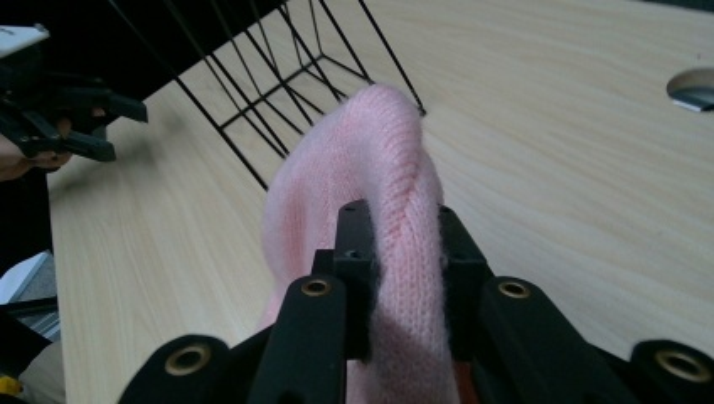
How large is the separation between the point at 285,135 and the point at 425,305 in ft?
1.109

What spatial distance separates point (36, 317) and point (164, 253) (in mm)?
1308

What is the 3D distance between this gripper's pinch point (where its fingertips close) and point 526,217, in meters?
0.178

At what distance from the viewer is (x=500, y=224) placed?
256 millimetres

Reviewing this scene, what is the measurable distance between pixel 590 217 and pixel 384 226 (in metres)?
0.215

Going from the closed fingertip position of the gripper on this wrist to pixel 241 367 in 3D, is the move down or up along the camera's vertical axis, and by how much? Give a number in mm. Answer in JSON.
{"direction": "down", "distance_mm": 22}

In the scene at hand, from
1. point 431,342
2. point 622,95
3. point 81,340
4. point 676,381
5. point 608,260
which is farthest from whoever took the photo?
point 81,340

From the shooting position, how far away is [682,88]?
0.281 metres

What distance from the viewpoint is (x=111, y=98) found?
0.405 meters

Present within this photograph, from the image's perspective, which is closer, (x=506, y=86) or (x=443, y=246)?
(x=443, y=246)

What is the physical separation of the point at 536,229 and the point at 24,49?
0.482m

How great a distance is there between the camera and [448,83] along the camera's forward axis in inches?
14.04

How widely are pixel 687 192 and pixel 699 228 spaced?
1.02 inches

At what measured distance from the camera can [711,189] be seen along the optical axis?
0.741 feet

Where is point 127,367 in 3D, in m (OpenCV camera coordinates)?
(-0.181, 0.131, 0.286)

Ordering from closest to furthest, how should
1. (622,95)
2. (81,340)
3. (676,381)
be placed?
(676,381)
(622,95)
(81,340)

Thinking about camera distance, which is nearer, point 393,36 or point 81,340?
point 81,340

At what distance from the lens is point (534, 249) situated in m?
0.238

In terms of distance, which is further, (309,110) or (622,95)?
(309,110)

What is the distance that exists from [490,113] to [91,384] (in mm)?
396

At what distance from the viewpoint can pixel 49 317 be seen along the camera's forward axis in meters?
1.255

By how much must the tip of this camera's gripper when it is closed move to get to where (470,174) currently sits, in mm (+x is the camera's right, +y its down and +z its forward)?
(81, -28, 175)

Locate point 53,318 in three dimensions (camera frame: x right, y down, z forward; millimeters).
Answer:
(-1044, 404, 1250)

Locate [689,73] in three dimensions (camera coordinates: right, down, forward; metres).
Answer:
(0.259, -0.100, 0.283)

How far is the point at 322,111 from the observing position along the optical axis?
0.390 metres

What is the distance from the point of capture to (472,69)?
0.358 meters

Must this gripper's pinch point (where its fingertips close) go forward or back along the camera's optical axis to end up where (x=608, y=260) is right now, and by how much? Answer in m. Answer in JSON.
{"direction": "forward", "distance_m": 0.109}
